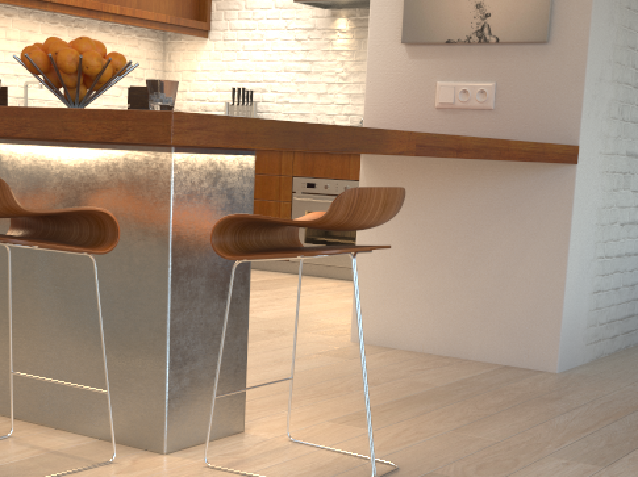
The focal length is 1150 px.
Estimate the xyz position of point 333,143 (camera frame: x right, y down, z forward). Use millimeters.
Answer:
(38, -246, 3103)

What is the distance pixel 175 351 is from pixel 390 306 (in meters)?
2.12

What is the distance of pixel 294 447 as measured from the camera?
129 inches

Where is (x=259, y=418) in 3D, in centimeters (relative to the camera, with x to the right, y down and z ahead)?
(-19, 58, 363)

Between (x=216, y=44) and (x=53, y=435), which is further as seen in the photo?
(x=216, y=44)

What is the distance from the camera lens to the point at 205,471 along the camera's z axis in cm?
299

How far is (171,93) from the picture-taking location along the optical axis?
3.16 meters

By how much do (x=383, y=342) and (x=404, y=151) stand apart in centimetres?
186

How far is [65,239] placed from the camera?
9.92 feet

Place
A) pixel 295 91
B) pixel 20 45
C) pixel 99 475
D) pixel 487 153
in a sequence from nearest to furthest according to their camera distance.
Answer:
pixel 99 475
pixel 487 153
pixel 20 45
pixel 295 91

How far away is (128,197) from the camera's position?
10.3 feet

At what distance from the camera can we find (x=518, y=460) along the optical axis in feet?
10.7

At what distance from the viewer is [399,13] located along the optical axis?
16.6 feet

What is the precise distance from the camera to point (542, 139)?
186 inches

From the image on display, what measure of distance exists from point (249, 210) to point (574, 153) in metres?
1.74

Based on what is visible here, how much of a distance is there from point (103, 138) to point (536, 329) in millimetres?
2590

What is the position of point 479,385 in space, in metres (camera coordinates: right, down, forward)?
(0.61, 0.56, 4.36)

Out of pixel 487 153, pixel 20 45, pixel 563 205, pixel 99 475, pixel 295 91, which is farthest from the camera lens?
pixel 295 91

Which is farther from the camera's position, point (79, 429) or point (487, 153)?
point (487, 153)

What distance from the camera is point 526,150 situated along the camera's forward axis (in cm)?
420

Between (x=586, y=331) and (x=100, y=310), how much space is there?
103 inches

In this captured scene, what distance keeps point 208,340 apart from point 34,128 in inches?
32.1

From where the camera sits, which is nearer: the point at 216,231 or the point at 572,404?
the point at 216,231
